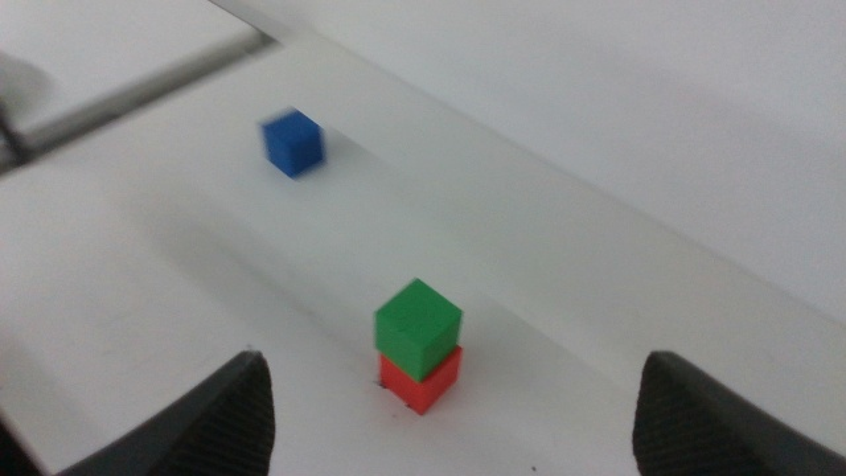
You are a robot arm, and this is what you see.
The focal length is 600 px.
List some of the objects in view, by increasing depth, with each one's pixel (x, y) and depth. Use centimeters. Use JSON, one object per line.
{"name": "green cube", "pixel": [418, 327], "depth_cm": 45.2}
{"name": "red cube", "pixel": [419, 397], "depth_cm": 49.7}
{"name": "blue cube", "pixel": [294, 142], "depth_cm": 66.1}

